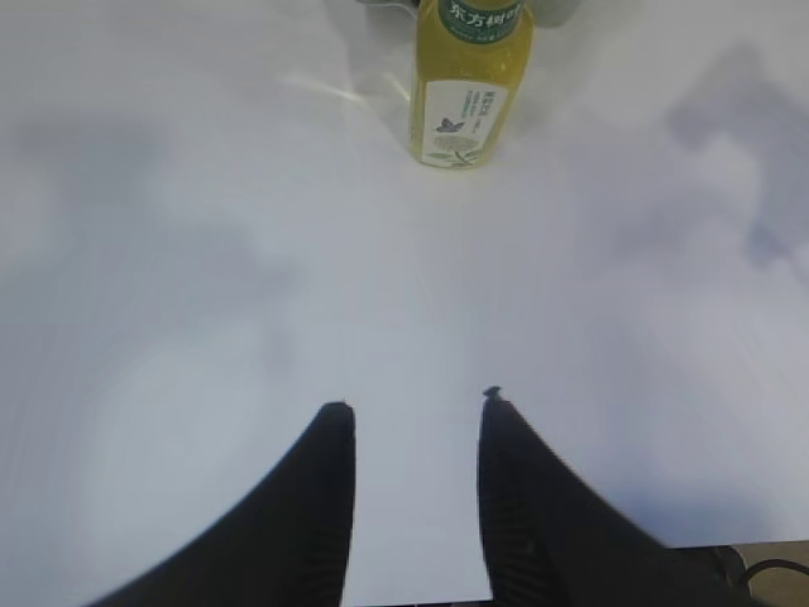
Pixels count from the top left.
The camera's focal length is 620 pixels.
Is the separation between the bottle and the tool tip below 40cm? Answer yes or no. yes
